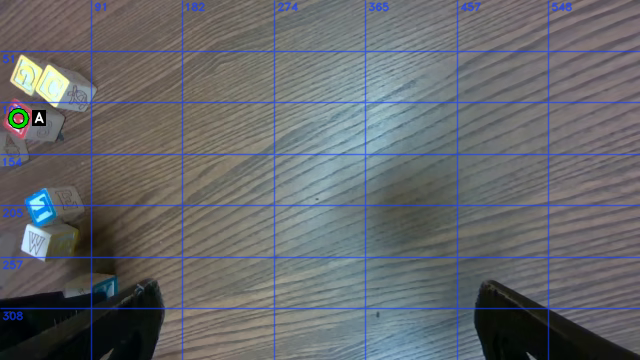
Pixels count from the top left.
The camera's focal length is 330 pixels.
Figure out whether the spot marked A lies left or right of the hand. Easy: left.
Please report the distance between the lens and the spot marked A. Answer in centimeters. Looks like 30.7 cm.
